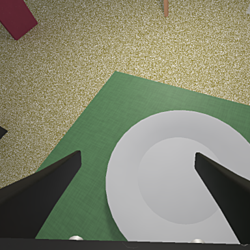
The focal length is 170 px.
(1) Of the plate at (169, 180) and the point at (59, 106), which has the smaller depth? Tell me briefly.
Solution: Looks like the plate at (169, 180).
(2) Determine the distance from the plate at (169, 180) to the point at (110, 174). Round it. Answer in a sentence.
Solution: My estimate is 0.11 metres.
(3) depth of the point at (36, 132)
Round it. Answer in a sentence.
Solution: I'd say 1.42 metres.
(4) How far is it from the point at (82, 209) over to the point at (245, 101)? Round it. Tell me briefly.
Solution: 1.24 metres or so.
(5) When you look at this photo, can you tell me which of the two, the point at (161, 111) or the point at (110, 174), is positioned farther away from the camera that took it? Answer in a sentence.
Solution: It would be the point at (161, 111).
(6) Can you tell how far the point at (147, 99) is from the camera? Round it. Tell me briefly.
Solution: Somewhere near 0.42 metres.
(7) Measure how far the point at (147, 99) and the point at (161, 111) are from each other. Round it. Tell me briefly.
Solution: Approximately 0.05 metres.
